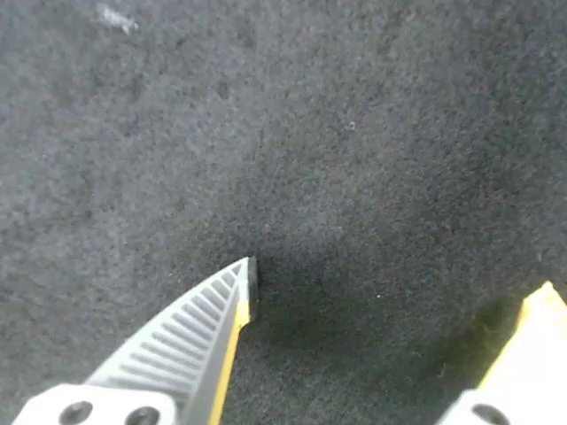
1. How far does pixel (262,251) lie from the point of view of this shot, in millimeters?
113 mm.
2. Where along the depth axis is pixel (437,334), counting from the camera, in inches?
4.8 in.
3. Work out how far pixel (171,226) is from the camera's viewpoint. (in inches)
4.5 in.
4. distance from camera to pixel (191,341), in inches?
3.5 in.
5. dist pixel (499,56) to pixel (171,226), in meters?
0.101 m.
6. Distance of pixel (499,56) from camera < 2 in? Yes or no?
No.
